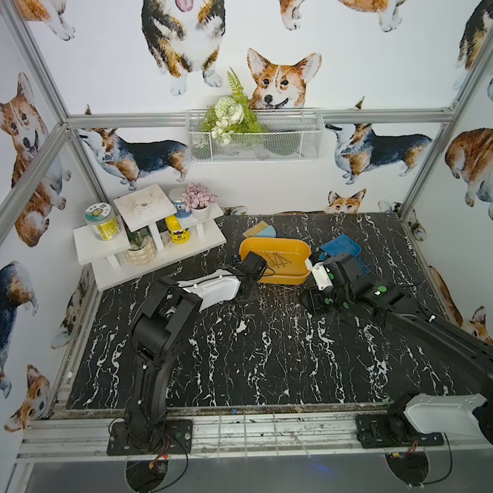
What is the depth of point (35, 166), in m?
0.792
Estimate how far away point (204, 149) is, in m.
0.893
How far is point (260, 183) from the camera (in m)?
1.150
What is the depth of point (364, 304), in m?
0.580
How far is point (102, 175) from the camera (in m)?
1.107
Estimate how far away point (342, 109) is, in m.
0.963
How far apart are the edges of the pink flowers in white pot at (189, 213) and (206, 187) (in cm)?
9.5
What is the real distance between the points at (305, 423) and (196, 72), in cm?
98.2
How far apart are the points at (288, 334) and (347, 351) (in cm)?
17.5
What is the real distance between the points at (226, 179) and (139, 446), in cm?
84.6
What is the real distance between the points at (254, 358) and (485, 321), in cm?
67.0
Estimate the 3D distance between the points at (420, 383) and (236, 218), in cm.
81.0
